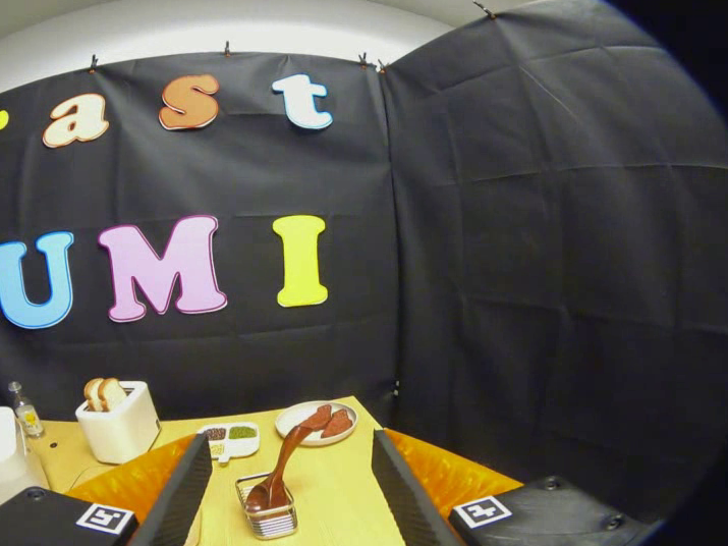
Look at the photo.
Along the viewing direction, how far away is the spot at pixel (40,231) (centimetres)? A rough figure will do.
58 centimetres
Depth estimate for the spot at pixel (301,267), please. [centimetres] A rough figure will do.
101 centimetres
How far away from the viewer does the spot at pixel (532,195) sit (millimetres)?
799 millimetres
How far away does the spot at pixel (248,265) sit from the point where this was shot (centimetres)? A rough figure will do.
93 centimetres
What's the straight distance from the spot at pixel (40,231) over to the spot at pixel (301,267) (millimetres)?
848 millimetres
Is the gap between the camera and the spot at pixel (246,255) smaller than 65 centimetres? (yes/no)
no
